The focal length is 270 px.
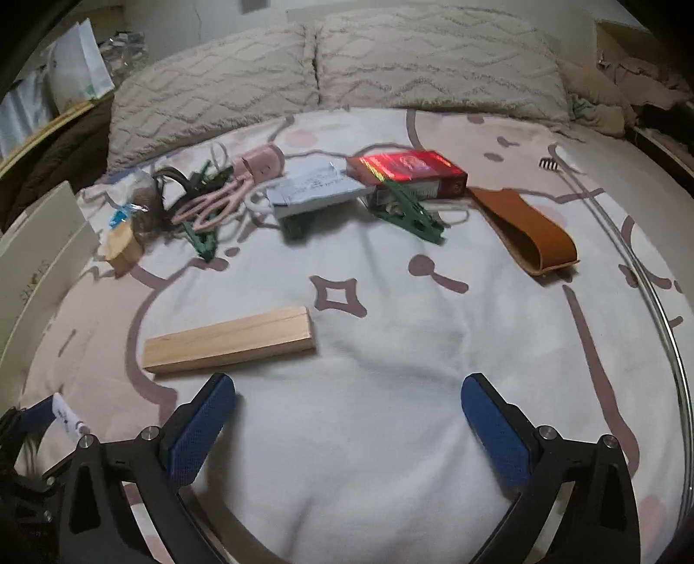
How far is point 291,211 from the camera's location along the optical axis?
158 mm

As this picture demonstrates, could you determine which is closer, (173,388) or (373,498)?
(373,498)

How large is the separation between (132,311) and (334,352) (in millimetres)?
156

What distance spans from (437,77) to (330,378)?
62.7 centimetres

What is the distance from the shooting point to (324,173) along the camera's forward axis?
7.77 inches

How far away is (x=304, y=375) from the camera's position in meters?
0.110

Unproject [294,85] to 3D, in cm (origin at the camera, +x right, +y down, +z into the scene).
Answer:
(-12.4, -48.2, 45.8)

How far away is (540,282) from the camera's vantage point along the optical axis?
0.129m

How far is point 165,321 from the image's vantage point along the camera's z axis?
138 millimetres

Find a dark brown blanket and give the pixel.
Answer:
(56, 161)

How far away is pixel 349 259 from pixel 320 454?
0.341 ft

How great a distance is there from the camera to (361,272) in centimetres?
14.5

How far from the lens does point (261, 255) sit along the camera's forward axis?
166 mm

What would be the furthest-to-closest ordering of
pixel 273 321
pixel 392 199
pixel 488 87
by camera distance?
1. pixel 488 87
2. pixel 392 199
3. pixel 273 321

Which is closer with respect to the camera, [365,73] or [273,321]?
[273,321]

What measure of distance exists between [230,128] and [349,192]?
20.07 inches

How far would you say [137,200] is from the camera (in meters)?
0.179

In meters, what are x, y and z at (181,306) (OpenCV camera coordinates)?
(-0.105, 0.005, 0.144)
